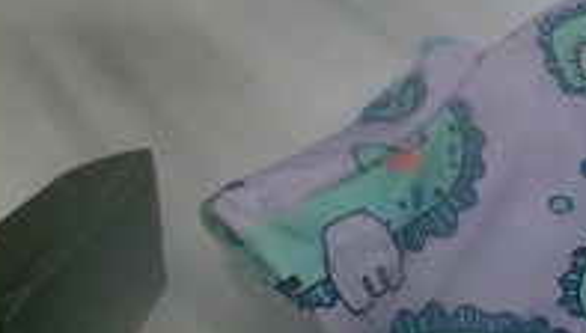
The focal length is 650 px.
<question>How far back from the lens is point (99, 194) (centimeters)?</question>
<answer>~8.4 centimeters.</answer>
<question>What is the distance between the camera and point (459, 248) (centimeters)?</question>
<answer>~16.8 centimeters.</answer>
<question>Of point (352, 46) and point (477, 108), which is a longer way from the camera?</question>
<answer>Point (352, 46).</answer>
